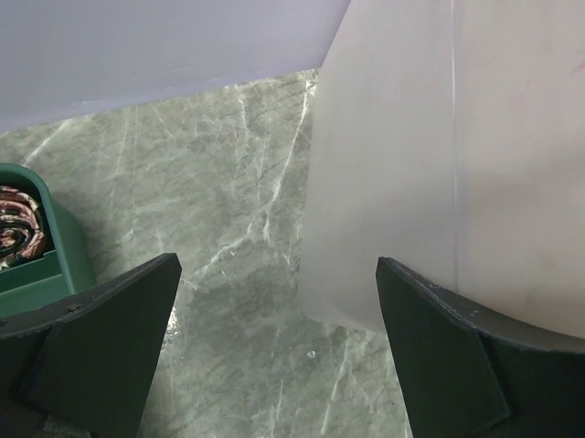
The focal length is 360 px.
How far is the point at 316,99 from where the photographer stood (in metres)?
0.358

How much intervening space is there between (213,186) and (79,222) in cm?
11.9

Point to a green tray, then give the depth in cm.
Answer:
(58, 245), 22.1 cm

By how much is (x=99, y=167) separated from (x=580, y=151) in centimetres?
33.8

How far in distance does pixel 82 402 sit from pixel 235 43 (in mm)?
310

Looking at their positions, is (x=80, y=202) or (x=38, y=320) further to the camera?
(x=80, y=202)

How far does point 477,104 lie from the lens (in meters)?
0.114

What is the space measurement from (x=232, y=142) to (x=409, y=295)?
27.6cm

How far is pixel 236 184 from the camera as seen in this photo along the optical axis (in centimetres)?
34.0

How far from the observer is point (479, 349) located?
0.228ft

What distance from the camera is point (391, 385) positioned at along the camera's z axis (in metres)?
0.328

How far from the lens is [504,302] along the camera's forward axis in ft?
0.320

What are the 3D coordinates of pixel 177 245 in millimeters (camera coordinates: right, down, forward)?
(-101, 21, 318)

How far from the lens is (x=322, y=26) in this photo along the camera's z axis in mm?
333

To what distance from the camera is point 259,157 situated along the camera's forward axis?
13.80 inches

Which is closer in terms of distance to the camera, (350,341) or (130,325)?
(130,325)

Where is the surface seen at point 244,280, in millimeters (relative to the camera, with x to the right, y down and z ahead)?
(-42, 53, 323)

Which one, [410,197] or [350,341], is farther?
[350,341]
